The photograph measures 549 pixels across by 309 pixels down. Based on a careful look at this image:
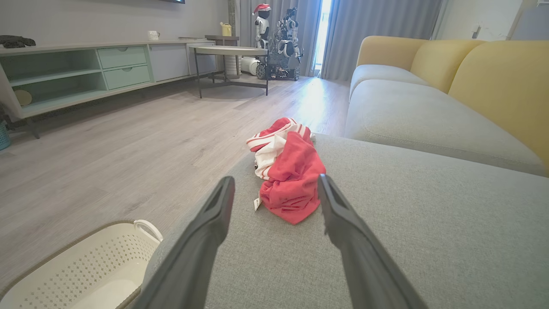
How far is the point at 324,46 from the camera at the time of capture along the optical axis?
343.3 cm

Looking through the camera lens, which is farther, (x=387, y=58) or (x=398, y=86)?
(x=387, y=58)

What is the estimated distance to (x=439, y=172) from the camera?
388mm

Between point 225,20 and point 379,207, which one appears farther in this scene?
point 225,20

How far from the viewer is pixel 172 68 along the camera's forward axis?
2071 millimetres

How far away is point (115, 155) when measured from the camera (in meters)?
1.11

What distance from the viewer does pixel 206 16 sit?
2759 millimetres

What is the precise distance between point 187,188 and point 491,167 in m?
0.98

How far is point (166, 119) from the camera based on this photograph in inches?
62.70

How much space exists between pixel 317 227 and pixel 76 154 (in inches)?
55.71

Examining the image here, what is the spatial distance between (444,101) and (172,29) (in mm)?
2719

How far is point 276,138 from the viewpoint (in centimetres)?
32.4

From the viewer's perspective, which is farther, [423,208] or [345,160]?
[345,160]

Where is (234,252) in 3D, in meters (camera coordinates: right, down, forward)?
(-0.049, 0.108, 0.252)

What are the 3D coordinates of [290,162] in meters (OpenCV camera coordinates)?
(0.022, -0.001, 0.298)

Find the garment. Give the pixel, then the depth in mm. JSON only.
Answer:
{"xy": [289, 175], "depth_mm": 299}

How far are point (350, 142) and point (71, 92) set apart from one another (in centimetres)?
199.3

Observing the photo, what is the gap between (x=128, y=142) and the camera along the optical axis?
4.086 feet
